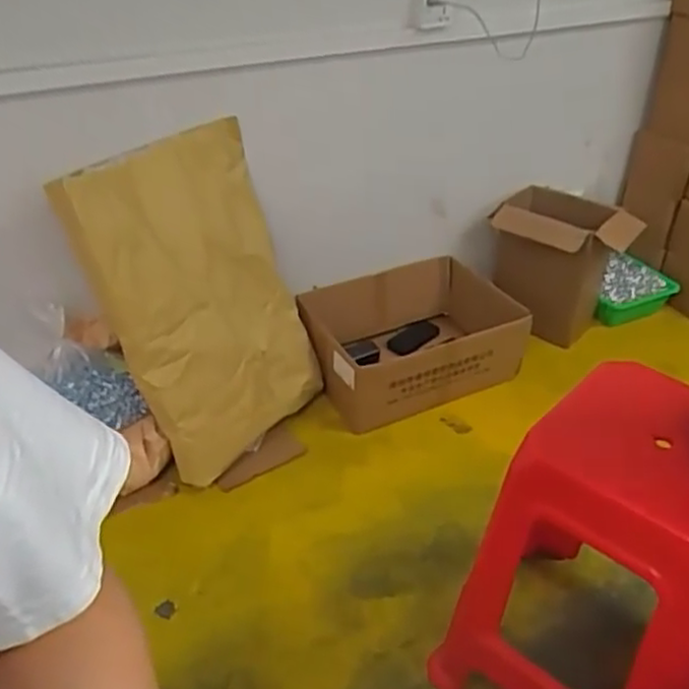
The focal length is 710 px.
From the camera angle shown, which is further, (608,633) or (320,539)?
(320,539)

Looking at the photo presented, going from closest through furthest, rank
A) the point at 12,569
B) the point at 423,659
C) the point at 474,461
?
the point at 12,569 → the point at 423,659 → the point at 474,461

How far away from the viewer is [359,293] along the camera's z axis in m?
1.970

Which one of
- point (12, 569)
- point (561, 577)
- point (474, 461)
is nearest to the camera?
point (12, 569)

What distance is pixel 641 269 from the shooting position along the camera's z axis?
7.208ft

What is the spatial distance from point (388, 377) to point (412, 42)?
82.6 cm

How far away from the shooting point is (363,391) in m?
1.765

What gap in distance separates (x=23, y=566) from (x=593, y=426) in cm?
78.4

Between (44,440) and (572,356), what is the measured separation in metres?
1.891

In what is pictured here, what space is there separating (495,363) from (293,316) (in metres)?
0.536

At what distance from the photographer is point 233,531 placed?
1.498m

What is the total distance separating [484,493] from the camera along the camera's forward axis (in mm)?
1532

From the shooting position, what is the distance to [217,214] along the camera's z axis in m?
1.582

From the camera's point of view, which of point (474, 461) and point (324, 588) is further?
point (474, 461)

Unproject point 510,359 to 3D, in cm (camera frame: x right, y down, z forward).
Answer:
(42.9, 3.8, 183.3)

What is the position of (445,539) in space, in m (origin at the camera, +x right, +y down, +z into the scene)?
(0.211, 0.406, 1.480)

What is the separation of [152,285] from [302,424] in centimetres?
54.0

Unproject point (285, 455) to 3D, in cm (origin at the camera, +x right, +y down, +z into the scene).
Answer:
(-14.3, 26.7, 170.0)

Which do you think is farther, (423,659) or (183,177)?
(183,177)

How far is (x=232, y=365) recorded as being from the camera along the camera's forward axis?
61.03 inches

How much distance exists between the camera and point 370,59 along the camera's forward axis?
5.891 feet

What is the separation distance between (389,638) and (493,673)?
9.80 inches

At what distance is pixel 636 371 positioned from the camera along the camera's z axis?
1.045m
